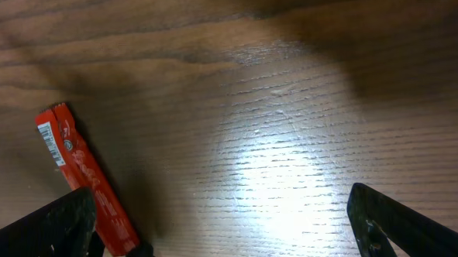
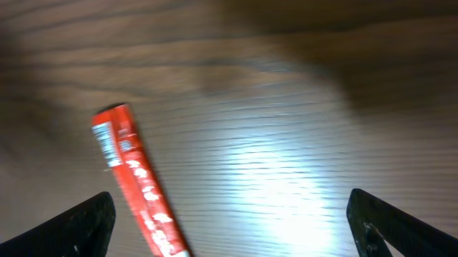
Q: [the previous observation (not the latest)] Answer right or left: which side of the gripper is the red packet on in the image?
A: Left.
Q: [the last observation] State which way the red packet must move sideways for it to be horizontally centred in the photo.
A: Right.
